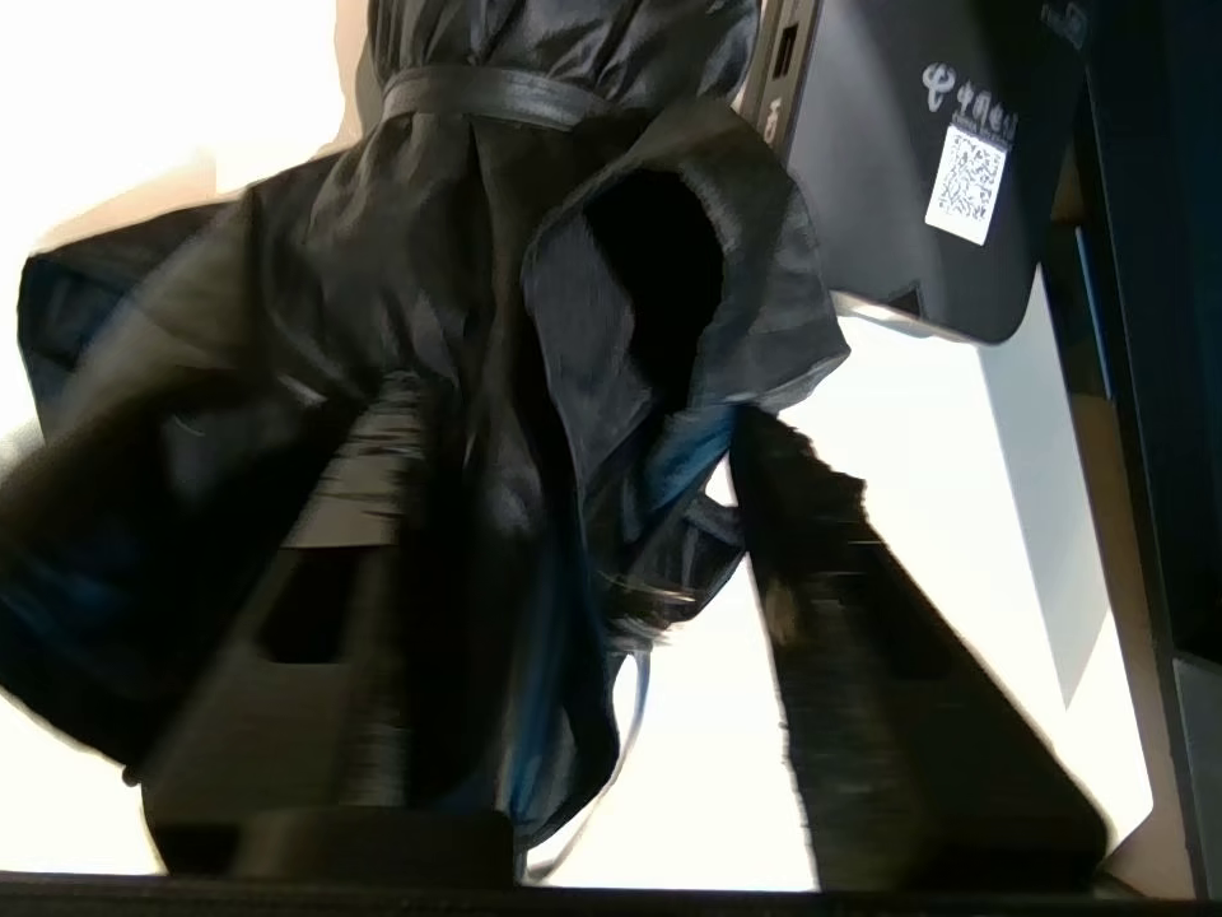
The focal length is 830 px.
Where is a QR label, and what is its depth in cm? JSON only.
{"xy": [974, 161], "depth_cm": 21.4}
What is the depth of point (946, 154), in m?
0.209
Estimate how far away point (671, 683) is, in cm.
27.3
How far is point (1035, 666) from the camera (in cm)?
35.5
